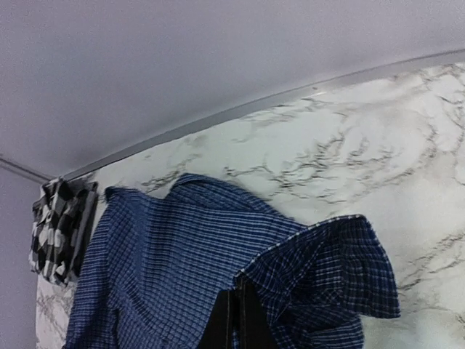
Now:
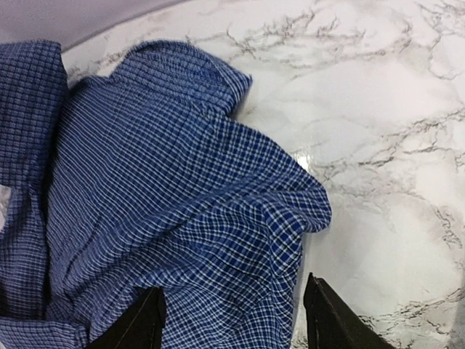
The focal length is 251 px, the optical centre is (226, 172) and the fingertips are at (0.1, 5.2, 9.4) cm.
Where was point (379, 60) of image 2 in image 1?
[407, 181]
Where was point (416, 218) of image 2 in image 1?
[440, 327]
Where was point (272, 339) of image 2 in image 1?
out of view
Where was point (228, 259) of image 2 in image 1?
out of view
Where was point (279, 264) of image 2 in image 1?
out of view
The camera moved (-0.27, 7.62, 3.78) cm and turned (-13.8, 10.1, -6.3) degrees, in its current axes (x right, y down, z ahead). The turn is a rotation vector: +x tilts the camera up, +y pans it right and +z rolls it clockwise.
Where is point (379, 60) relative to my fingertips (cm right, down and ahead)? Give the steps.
Same point in image 1: (407, 181)
Lens distortion: too large to triangulate
Depth ≈ 18.1 cm
Right of the camera ≈ 13.8 cm
Down from the camera ≈ -10.1 cm
From the fingertips = (right, down, depth) - fingertips = (13.8, -10.1, 18.1) - (0.1, 5.2, 9.4) = (13.7, -15.3, 8.7) cm
Between the fingers? no
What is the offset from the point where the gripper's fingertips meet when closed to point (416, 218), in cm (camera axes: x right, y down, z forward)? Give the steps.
Same point in image 1: (440, 327)
Lens distortion: too large to triangulate
Depth ≈ 14.9 cm
Right of the camera ≈ 14.3 cm
Down from the camera ≈ 3.5 cm
From the fingertips = (right, down, depth) - fingertips = (14.3, 3.5, 14.9) - (0.1, 5.2, 9.4) = (14.2, -1.7, 5.5) cm
Between the fingers? no
